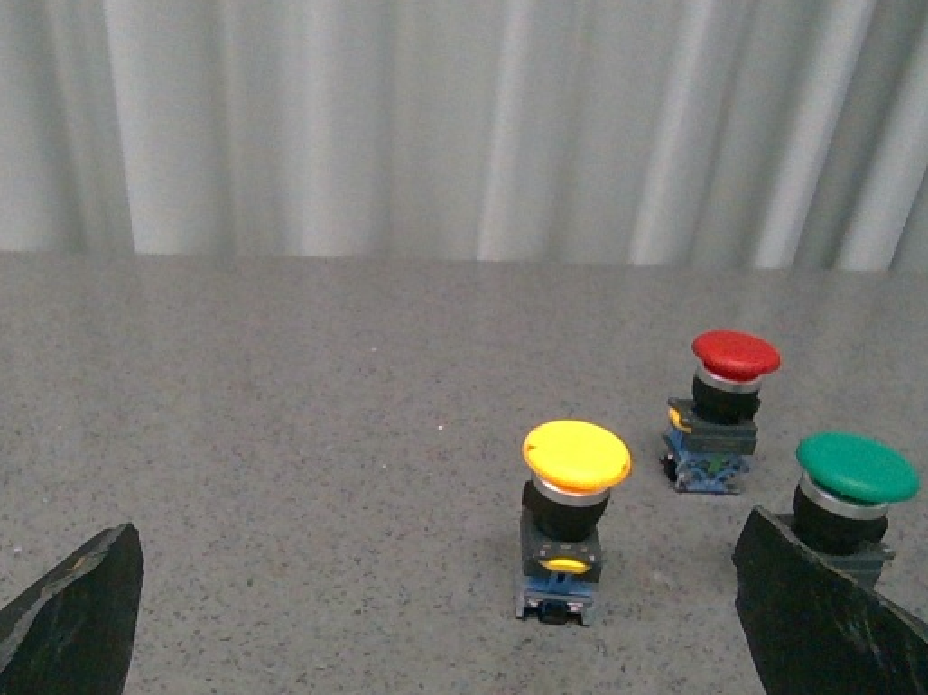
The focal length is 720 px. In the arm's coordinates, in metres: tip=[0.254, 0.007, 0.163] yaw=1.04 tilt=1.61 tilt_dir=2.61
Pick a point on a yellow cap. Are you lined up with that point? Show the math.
Yellow cap: at (575, 455)
Going straight down, the gripper lands: below the image
Gap right in the image ≈ 0.071 m
Gap up in the image ≈ 0.141 m
Image right, in the arm's axes = (cos(yaw), sin(yaw)) = (cos(1.04), sin(1.04)) = (0.506, 0.862)
Image up, in the arm's axes = (-sin(yaw), cos(yaw)) = (-0.862, 0.506)
Move = gap right × image right + gap up × image up = 0.071 × (0.506, 0.862) + 0.141 × (-0.862, 0.506) = (-0.086, 0.133) m
Target = tip + move = (0.254, 0.007) + (-0.086, 0.133) = (0.168, 0.140) m
Distance to move = √((-0.086)² + 0.133²) = 0.158 m
Lined up (within 0.02 m)? 0.158 ≥ 0.02, so no
